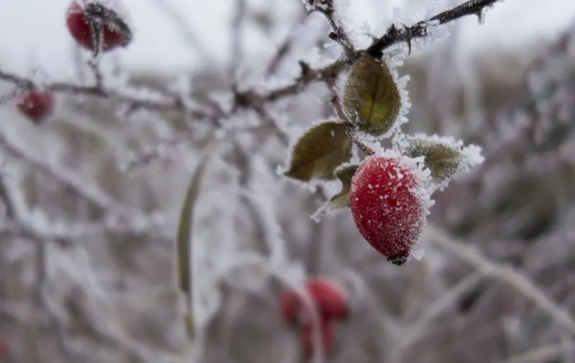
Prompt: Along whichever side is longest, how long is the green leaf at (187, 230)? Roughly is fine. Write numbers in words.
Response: Four centimetres.

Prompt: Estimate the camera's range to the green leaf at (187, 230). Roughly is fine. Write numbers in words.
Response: Fifteen centimetres.

